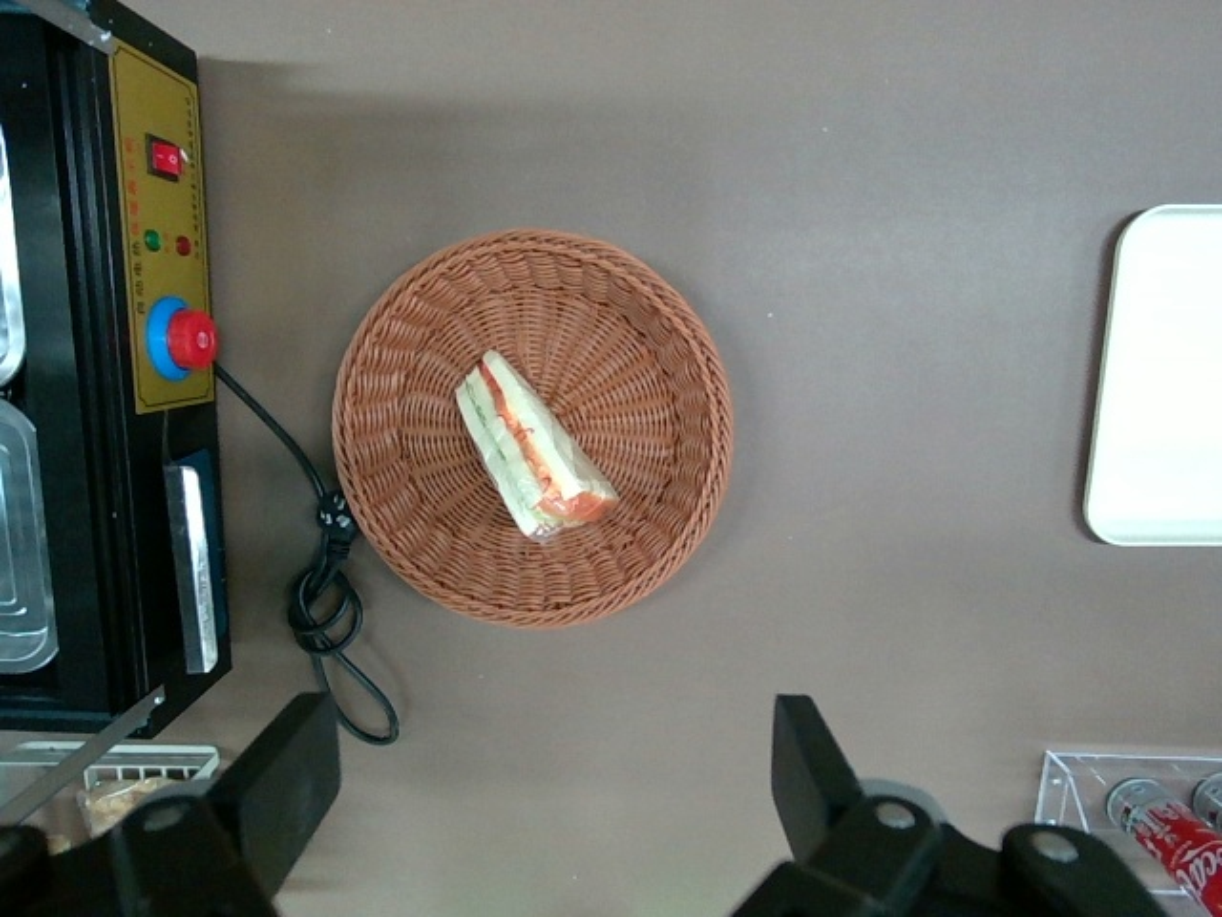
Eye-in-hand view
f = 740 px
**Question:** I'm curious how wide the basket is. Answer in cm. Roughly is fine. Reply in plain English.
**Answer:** Best guess: 29 centimetres.

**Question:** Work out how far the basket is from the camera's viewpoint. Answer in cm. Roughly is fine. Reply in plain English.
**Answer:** I'd estimate 56 centimetres.

